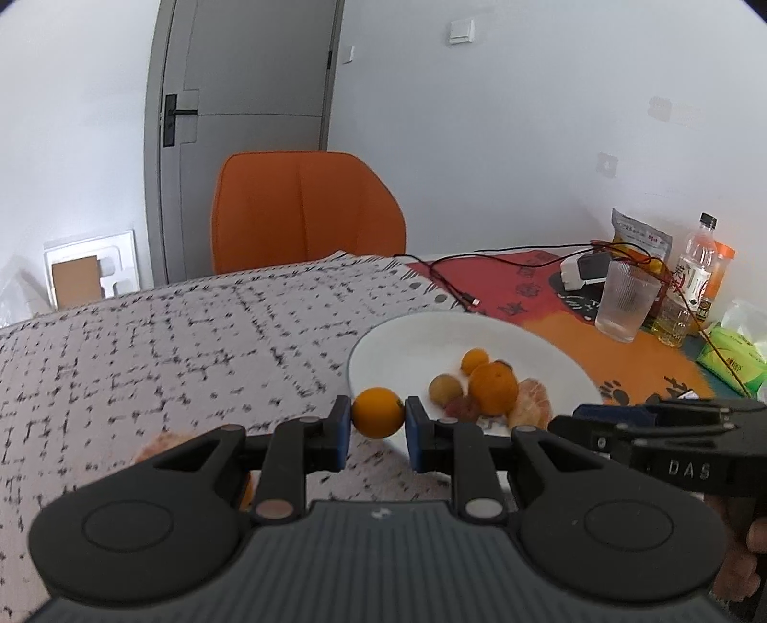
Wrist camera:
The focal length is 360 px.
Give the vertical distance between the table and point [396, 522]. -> About 13.4 cm
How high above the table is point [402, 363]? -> About 1.9 cm
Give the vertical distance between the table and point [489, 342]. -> About 2.6 cm
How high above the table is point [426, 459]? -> About 11.1 cm
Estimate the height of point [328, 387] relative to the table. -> About 0.0 cm
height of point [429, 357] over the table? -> About 1.6 cm
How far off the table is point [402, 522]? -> About 13.4 cm
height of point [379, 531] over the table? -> About 13.4 cm
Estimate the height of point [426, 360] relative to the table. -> About 1.5 cm
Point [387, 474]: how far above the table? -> About 0.0 cm
